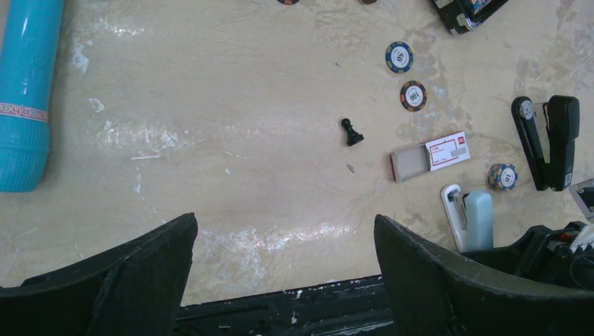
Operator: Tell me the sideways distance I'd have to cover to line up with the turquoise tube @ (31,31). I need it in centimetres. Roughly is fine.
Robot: Left: 21 centimetres.
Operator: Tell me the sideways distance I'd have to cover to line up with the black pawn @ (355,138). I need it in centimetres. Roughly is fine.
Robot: Right: 7 centimetres.
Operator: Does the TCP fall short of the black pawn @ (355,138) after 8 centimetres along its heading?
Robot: Yes.
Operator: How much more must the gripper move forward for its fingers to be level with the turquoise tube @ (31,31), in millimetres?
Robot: About 166 millimetres.
